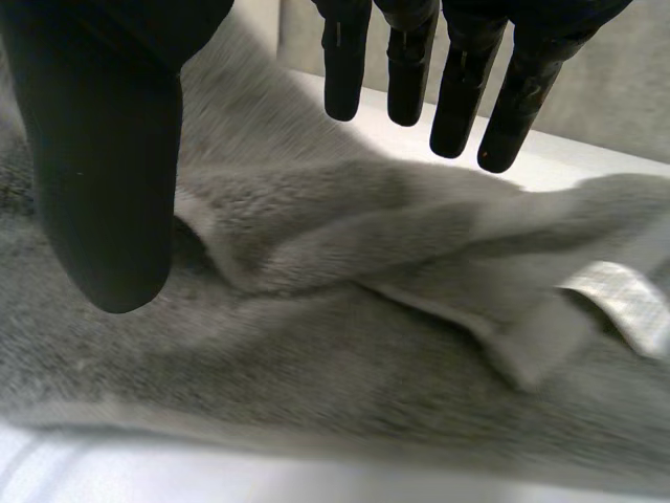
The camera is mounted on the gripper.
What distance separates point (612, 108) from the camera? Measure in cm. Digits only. 52.9
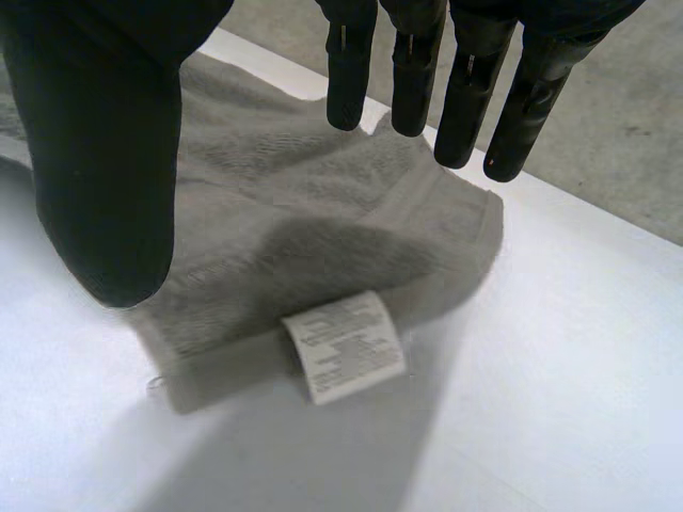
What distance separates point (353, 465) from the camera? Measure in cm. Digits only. 15.4
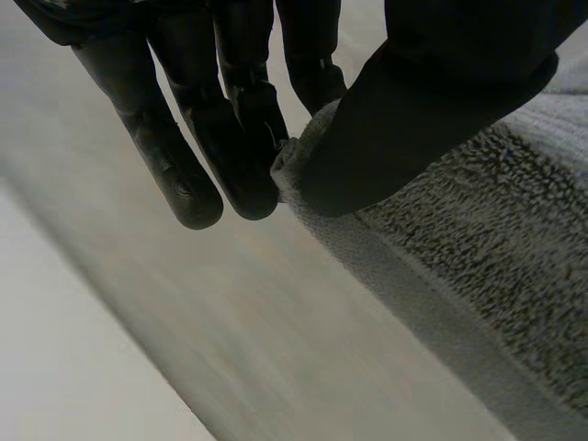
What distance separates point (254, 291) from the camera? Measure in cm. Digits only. 58.3
